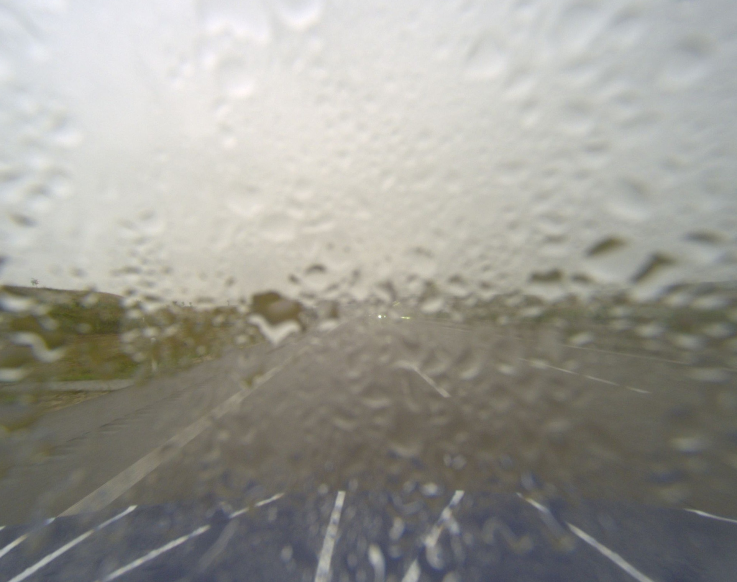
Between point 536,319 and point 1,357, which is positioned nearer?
point 1,357

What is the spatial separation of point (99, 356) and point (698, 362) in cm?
2082

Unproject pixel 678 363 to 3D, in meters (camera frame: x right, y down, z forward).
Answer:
(8.99, 2.17, 10.84)

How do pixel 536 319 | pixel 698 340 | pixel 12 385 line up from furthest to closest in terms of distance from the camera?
1. pixel 536 319
2. pixel 698 340
3. pixel 12 385

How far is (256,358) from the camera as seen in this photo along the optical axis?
13169 millimetres

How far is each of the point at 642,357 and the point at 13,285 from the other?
106976mm

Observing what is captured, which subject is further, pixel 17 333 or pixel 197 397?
pixel 17 333

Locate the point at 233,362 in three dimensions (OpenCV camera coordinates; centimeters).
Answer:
(-493, 257, 1213)

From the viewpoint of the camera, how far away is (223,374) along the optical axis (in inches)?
377

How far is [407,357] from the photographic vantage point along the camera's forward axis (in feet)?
41.3

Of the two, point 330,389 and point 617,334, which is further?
point 617,334

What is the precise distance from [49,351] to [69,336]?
36.3ft

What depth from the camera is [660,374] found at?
8.88 metres

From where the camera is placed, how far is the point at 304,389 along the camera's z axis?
24.2 ft

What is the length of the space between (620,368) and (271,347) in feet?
46.5

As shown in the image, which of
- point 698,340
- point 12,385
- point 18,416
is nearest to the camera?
point 18,416

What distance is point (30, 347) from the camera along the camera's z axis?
58.7 feet

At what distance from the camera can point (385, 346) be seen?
16.6 m

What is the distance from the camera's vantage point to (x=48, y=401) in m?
6.61

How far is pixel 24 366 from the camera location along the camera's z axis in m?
11.1

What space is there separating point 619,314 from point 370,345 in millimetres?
10506

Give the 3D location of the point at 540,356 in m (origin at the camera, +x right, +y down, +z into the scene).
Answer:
(5.90, 2.31, 12.54)

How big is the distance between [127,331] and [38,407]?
88.7ft
